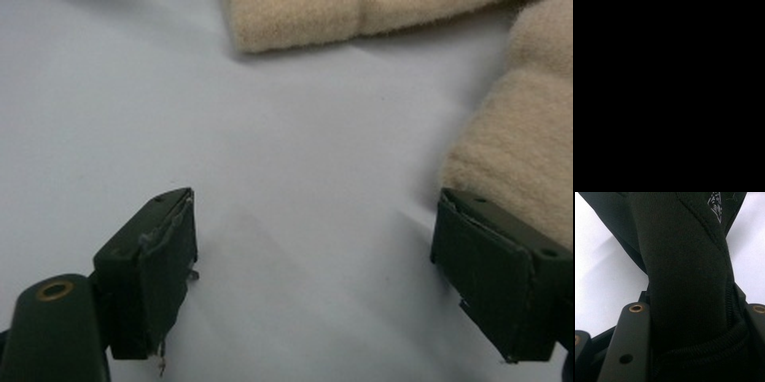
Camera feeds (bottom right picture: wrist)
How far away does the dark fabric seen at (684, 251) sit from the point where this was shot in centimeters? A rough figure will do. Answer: 7 centimetres
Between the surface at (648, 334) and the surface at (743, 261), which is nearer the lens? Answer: The surface at (648, 334)
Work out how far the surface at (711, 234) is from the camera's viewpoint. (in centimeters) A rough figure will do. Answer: 8 centimetres
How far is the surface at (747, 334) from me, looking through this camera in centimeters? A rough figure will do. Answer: 7 centimetres
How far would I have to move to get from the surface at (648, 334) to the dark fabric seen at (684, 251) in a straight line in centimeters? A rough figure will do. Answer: 4 centimetres
